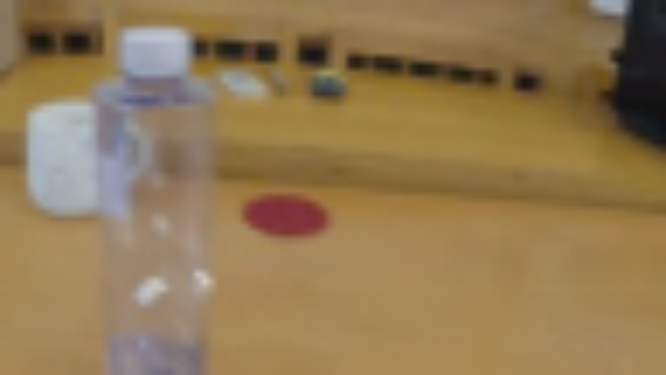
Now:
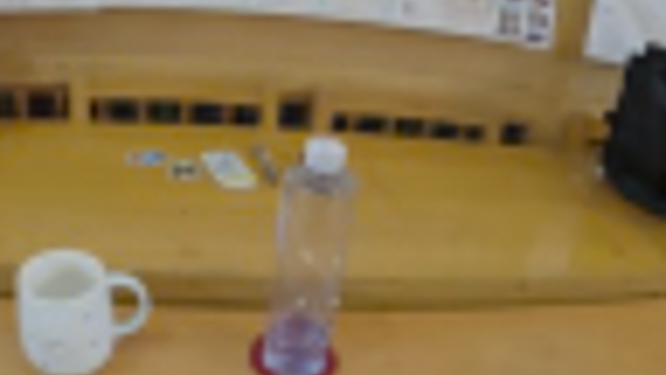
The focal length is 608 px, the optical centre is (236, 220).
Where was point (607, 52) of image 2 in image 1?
[613, 3]
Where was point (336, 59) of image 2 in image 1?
[351, 3]
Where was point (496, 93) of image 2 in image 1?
[507, 41]
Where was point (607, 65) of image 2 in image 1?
[614, 17]
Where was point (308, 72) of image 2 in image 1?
[326, 16]
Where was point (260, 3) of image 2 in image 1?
out of view
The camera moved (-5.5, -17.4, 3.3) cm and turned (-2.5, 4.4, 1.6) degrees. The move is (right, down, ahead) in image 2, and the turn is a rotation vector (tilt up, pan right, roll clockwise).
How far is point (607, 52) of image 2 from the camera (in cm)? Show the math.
In image 1: (613, 3)
Lens distortion: too large to triangulate
Estimated depth ≈ 103.1 cm
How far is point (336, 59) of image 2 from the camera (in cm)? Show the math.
In image 1: (351, 3)
Lens distortion: too large to triangulate
Estimated depth ≈ 104.2 cm
